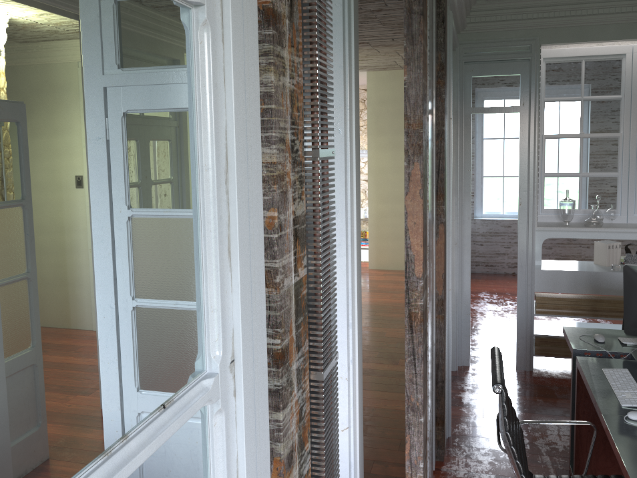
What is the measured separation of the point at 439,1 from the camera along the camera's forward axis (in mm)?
3198

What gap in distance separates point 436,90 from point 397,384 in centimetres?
248

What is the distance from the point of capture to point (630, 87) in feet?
15.5

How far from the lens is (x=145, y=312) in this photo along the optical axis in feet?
2.02

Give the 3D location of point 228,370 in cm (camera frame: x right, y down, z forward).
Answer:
(-12, 17, 78)

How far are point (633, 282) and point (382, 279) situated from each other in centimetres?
524

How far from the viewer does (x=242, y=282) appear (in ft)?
2.59

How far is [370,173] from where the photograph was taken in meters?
8.87

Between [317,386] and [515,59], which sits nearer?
[317,386]

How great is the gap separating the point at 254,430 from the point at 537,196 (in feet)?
14.3

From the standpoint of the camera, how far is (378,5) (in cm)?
455

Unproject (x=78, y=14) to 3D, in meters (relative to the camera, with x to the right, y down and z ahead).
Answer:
(-0.20, -0.19, 0.49)

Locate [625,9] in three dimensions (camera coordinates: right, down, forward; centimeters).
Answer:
(230, -171, 430)

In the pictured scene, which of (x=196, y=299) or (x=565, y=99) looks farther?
(x=565, y=99)

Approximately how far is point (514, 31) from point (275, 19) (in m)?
4.29

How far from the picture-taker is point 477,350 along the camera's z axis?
549cm

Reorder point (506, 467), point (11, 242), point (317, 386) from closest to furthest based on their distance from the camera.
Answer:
1. point (11, 242)
2. point (317, 386)
3. point (506, 467)

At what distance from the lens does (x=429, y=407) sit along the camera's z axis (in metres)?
3.03

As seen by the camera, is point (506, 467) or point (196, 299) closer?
point (196, 299)

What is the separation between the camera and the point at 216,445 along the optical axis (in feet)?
2.55

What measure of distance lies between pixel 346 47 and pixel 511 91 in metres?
2.77

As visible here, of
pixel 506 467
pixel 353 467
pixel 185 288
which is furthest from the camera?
pixel 506 467

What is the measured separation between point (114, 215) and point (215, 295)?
0.22 metres
